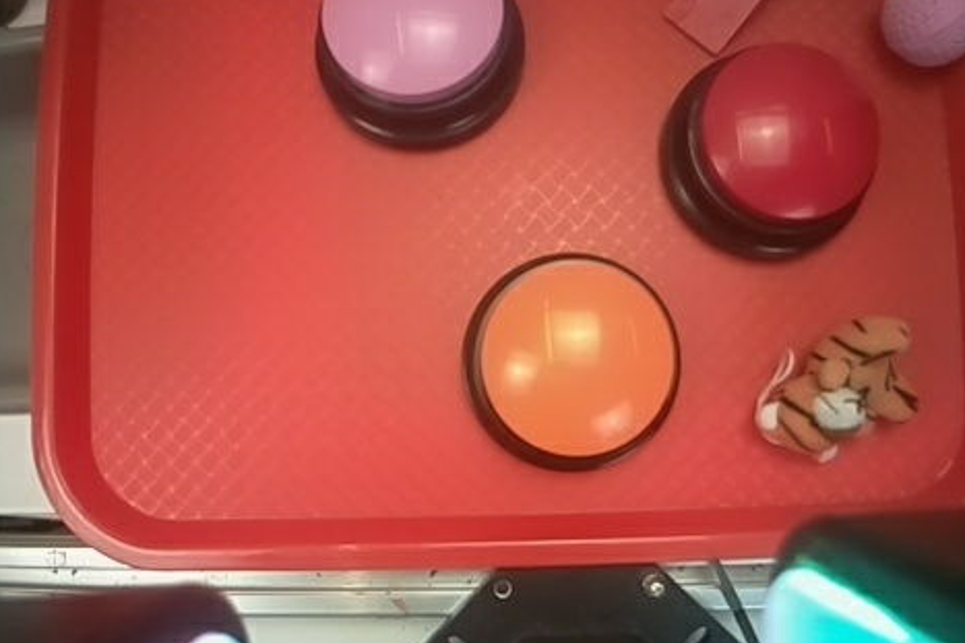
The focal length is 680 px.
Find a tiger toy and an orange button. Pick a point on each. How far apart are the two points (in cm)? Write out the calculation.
Tiger toy: at (842, 389), depth ≈ 25.9 cm
Orange button: at (573, 354), depth ≈ 25.9 cm
Difference across the image ≈ 10.4 cm
Depth difference = 25.9 − 25.9 = 0.0 cm
Total distance = √(difference across the image² + depth difference²) = √(10.4² + 0.0²) = 10.4 cm
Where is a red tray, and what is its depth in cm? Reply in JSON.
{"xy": [205, 460], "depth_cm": 28.3}
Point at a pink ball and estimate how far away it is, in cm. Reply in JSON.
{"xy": [930, 17], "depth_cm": 26.9}
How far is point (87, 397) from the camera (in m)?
0.282
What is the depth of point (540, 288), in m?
0.263
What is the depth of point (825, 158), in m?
0.258
